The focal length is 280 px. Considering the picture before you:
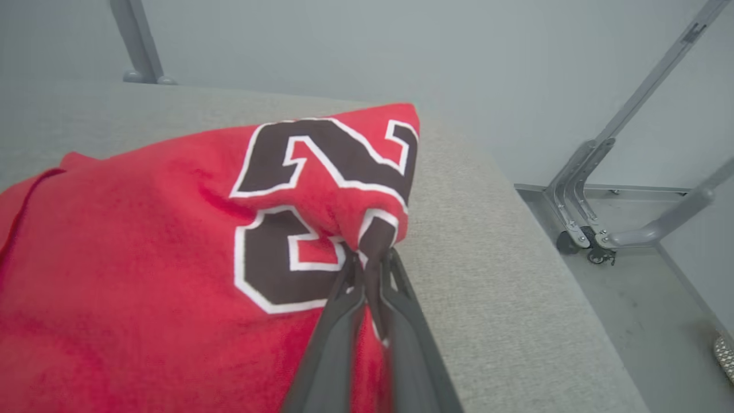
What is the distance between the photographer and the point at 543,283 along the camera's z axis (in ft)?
0.630

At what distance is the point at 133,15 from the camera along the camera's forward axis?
0.468m

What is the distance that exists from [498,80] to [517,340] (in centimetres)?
60.6

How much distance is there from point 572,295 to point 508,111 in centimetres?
58.5

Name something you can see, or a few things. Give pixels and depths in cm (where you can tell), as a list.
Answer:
- metal frame leg (591, 224): 73.1 cm
- cloth (373, 252)

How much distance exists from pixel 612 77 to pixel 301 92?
0.674 m

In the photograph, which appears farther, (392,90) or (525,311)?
(392,90)

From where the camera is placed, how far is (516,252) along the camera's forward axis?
0.205 metres

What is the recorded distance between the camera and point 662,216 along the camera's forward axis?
69.3 cm

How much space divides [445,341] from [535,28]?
638 millimetres

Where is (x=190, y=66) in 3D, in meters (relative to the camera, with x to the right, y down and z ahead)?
(-0.328, -0.307, 0.524)

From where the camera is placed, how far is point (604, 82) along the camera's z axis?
0.603 m

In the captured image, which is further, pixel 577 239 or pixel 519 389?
pixel 577 239

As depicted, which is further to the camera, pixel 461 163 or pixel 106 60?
pixel 106 60

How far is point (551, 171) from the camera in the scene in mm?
780

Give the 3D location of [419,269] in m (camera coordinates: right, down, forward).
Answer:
(0.034, 0.025, 0.177)

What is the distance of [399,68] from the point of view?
55.9 centimetres

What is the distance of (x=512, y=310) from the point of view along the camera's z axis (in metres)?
0.171
